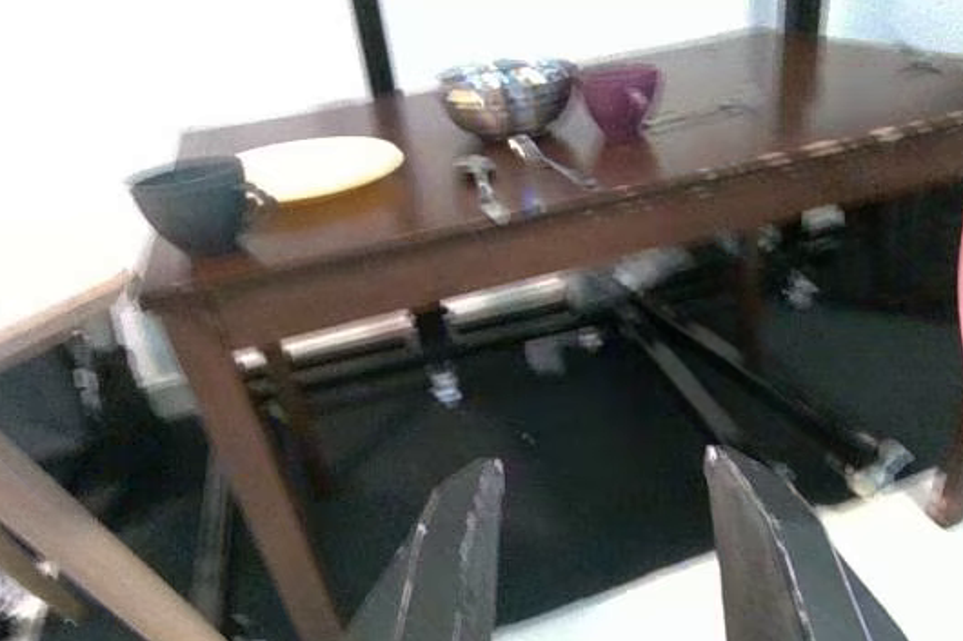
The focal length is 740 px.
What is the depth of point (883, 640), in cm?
7.3
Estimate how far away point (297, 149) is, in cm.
85.8
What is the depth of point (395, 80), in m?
1.190
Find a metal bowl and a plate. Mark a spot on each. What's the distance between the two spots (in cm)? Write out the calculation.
Metal bowl: pixel (506, 97), depth ≈ 80.0 cm
Plate: pixel (298, 169), depth ≈ 80.4 cm
Difference across the image ≈ 23.9 cm
Depth difference = 80.4 - 80.0 = 0.4 cm
Distance = √(difference across the image² + depth difference²) = √(23.9² + 0.4²) = 23.9 cm
